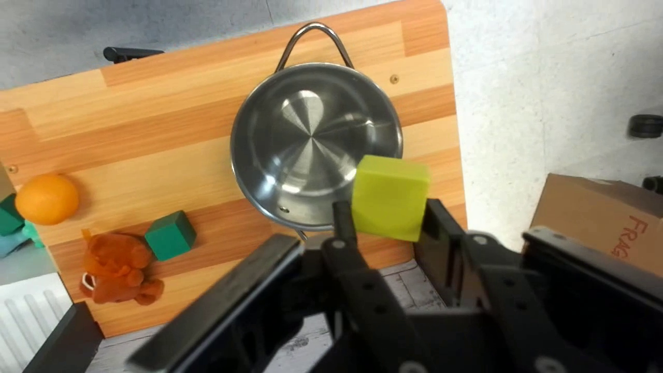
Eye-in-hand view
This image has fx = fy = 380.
The pot at pixel (311,139) appears at a camera distance of 32.7 centimeters.
The Euclidean distance from the pot at pixel (311,139) to the point at (532,36) measures 75.1 centimeters.
The point at (181,226) lies at a distance from the point at (86,66) of about 66.6 centimeters.
Of the point at (532,36) and the point at (423,346), the shallower in depth is the point at (423,346).
Between the point at (335,250) and the point at (527,77), the lens is nearest to the point at (335,250).
The nearer to the camera, of the point at (86,66) and the point at (292,279), is the point at (292,279).
Seen from the camera, the point at (181,226) lies at a depth of 32.5 centimeters.
